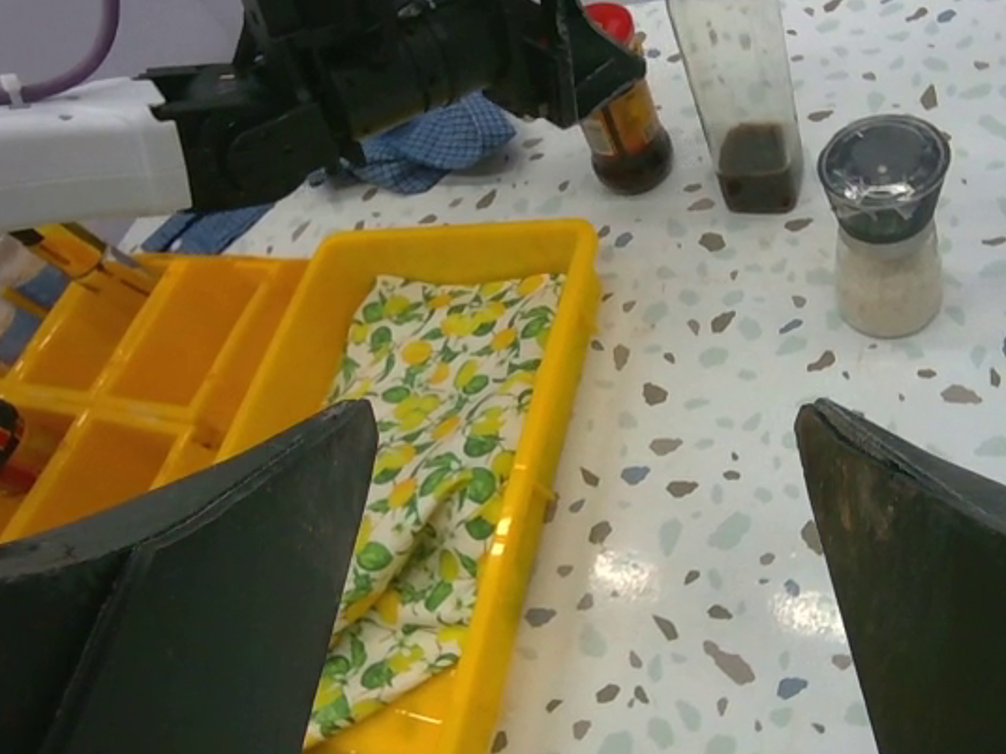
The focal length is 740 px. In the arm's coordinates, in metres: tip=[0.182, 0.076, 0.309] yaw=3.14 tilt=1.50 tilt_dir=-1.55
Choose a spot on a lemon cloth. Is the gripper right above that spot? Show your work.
Lemon cloth: at (443, 359)
Going straight down, the gripper lands at: (795, 676)
Offset right in the image ≈ -0.213 m
Offset up in the image ≈ 0.223 m
Image right, in the arm's axes = (cos(yaw), sin(yaw)) = (cos(3.14), sin(3.14)) = (-1.000, 0.002)
Image up, in the arm's axes = (-sin(yaw), cos(yaw)) = (-0.002, -1.000)
Move = offset right × image right + offset up × image up = -0.213 × (-1.000, 0.002) + 0.223 × (-0.002, -1.000) = (0.213, -0.223) m
New position = tip + move = (0.182, 0.076) + (0.213, -0.223) = (0.395, -0.147) m
Distance to move = √(0.213² + (-0.223)²) = 0.308 m
Lined up (within 0.02 m)? 0.308 ≥ 0.02, so no
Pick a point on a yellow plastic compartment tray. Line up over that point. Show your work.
Yellow plastic compartment tray: at (443, 724)
Going straight down, the gripper lands at: (795, 676)
Offset right in the image ≈ -0.166 m
Offset up in the image ≈ -0.022 m
Image right, in the arm's axes = (cos(yaw), sin(yaw)) = (cos(3.14), sin(3.14)) = (-1.000, 0.002)
Image up, in the arm's axes = (-sin(yaw), cos(yaw)) = (-0.002, -1.000)
Move = offset right × image right + offset up × image up = -0.166 × (-1.000, 0.002) + (-0.022) × (-0.002, -1.000) = (0.166, 0.022) m
New position = tip + move = (0.182, 0.076) + (0.166, 0.022) = (0.348, 0.098) m
Distance to move = √(0.166² + 0.022²) = 0.167 m
Lined up before the move (within 0.02 m)? 0.167 ≥ 0.02, so no
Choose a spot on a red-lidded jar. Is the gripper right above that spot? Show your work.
Red-lidded jar: at (625, 135)
Going straight down, the gripper lands at: (795, 676)
Offset right in the image ≈ -0.056 m
Offset up in the image ≈ 0.358 m
Image right, in the arm's axes = (cos(yaw), sin(yaw)) = (cos(3.14), sin(3.14)) = (-1.000, 0.002)
Image up, in the arm's axes = (-sin(yaw), cos(yaw)) = (-0.002, -1.000)
Move = offset right × image right + offset up × image up = -0.056 × (-1.000, 0.002) + 0.358 × (-0.002, -1.000) = (0.055, -0.358) m
New position = tip + move = (0.182, 0.076) + (0.055, -0.358) = (0.237, -0.282) m
Distance to move = √(0.055² + (-0.358)²) = 0.362 m
Lined up (within 0.02 m)? 0.362 ≥ 0.02, so no
